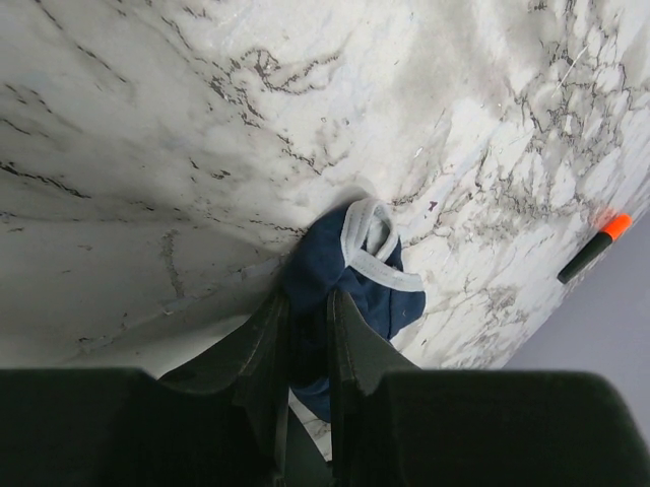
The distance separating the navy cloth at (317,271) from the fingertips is 0.015m.
